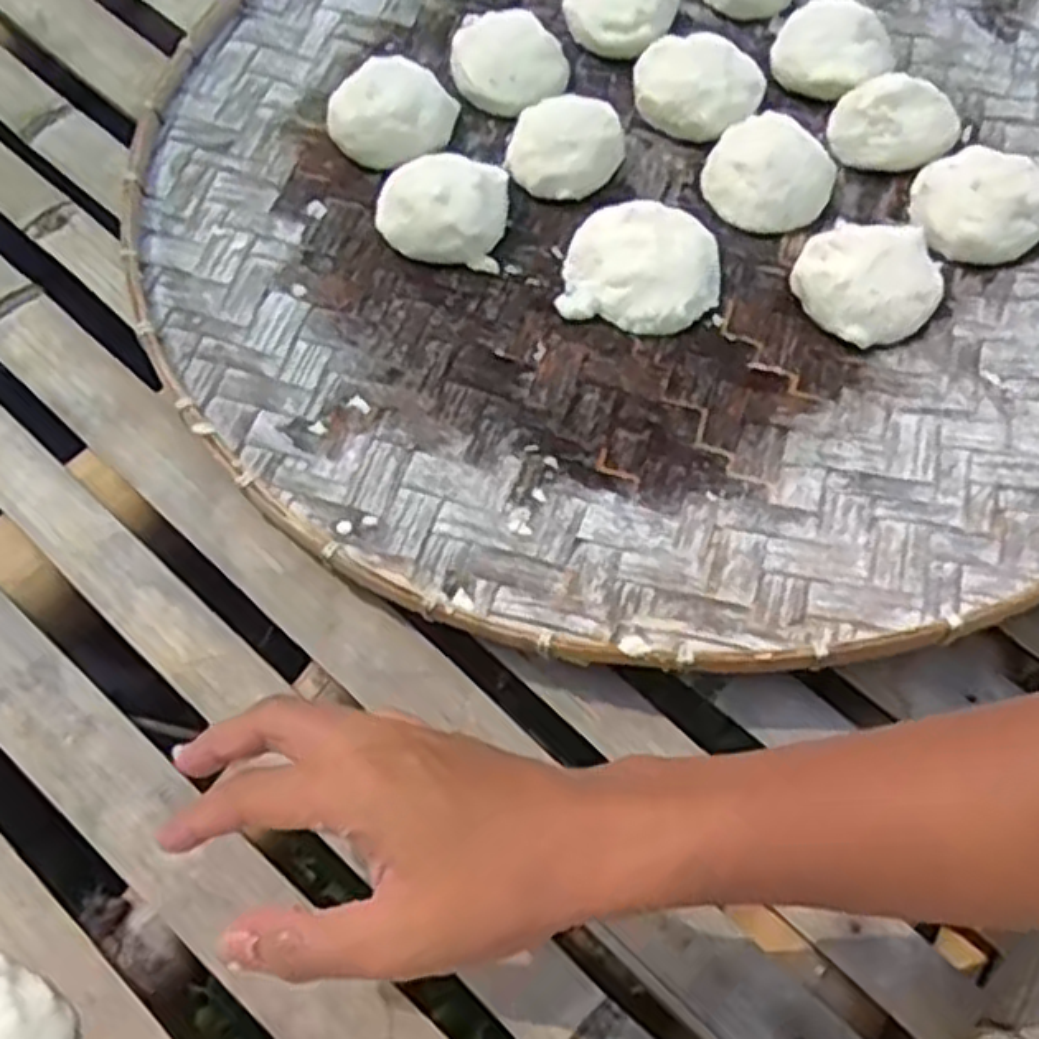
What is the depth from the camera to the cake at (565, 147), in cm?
67.2
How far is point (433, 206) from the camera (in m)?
0.632
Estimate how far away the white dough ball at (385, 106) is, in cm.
68.6
